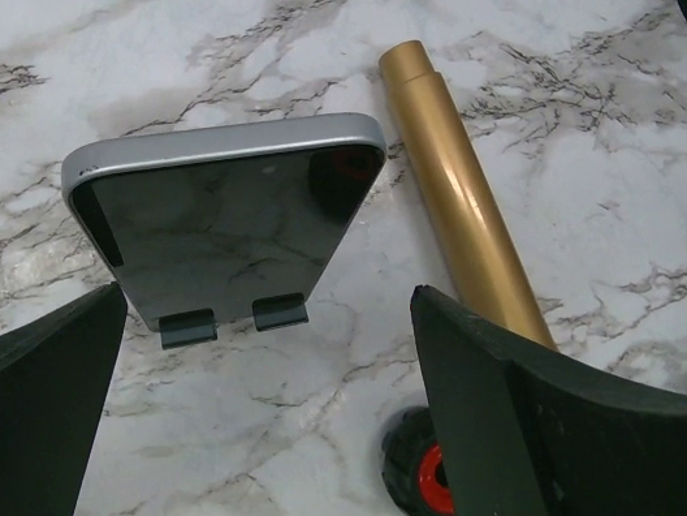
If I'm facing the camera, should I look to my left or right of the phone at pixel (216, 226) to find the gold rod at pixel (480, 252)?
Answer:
Left.
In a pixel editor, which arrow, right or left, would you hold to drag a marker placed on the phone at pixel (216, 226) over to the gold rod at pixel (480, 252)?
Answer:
Right.
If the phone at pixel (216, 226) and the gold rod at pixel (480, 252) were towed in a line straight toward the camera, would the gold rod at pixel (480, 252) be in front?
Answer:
No.
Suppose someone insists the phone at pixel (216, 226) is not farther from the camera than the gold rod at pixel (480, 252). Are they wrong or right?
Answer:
Right.
